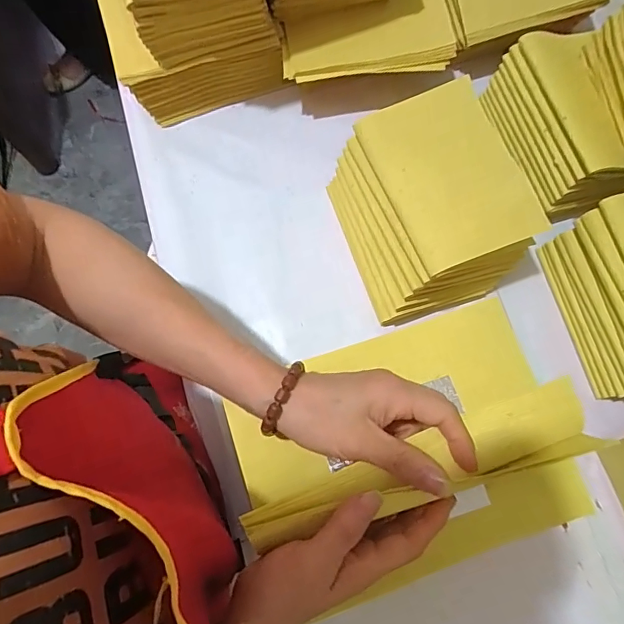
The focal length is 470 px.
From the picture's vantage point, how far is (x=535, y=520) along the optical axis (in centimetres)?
32.9

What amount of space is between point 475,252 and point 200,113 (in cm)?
34.9

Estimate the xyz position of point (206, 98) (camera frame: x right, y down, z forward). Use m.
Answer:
(-0.116, -0.235, 0.516)

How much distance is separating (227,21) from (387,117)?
0.578ft

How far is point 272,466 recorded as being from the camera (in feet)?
1.076

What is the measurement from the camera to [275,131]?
1.739 feet

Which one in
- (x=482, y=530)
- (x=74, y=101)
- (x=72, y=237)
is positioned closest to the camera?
(x=72, y=237)

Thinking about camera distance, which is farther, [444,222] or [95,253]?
[444,222]

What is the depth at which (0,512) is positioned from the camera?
16.6cm

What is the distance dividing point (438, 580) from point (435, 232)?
315 mm

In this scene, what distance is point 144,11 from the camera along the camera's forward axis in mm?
399

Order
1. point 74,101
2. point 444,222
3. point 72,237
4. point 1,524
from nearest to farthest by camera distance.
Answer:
point 1,524, point 72,237, point 444,222, point 74,101

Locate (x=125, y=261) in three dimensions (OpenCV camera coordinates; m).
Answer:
(-0.119, -0.032, 0.299)

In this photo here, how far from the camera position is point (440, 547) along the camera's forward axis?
1.064 feet

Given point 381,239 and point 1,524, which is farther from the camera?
point 381,239

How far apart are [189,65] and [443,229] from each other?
30.5cm

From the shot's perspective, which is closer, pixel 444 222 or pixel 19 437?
pixel 19 437

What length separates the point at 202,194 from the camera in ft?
1.658

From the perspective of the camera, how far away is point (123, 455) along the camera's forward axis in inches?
9.67

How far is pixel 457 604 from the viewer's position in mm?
415

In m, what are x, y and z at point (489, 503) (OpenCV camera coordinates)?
(0.126, 0.136, 0.332)

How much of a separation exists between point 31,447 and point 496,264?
37.8 centimetres

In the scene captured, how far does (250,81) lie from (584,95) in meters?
0.337
